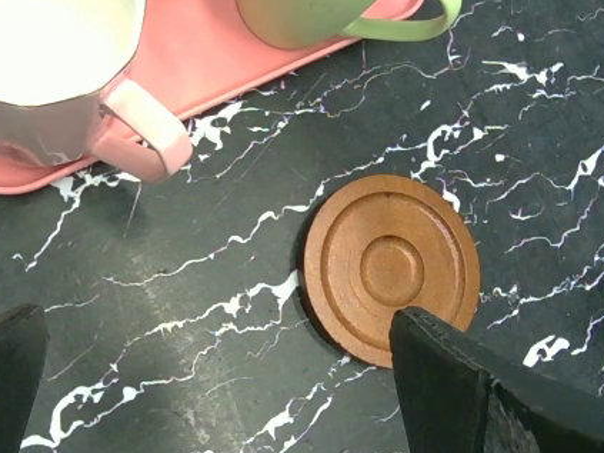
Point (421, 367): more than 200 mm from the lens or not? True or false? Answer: false
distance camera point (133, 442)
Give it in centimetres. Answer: 29.6 cm
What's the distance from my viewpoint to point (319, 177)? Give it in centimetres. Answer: 36.0 cm
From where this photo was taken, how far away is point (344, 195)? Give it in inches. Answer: 13.8 in
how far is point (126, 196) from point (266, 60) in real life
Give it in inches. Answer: 4.5 in
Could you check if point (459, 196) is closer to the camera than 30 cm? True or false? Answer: false
